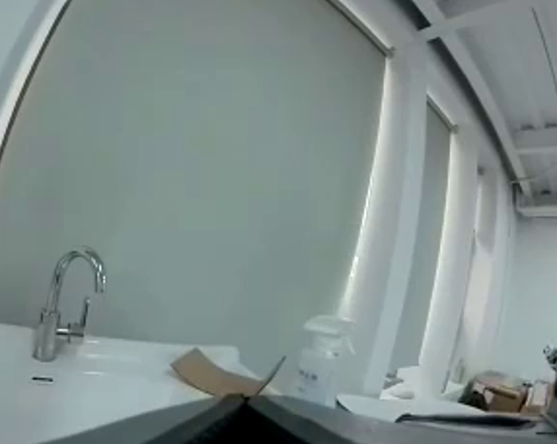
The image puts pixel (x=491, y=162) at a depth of two hundred eighty centimetres.
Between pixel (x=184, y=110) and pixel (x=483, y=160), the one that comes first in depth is pixel (x=184, y=110).
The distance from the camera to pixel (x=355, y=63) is one hundred fifty-five centimetres.
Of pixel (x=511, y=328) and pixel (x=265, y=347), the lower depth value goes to pixel (x=265, y=347).
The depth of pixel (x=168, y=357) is sixty-six centimetres.
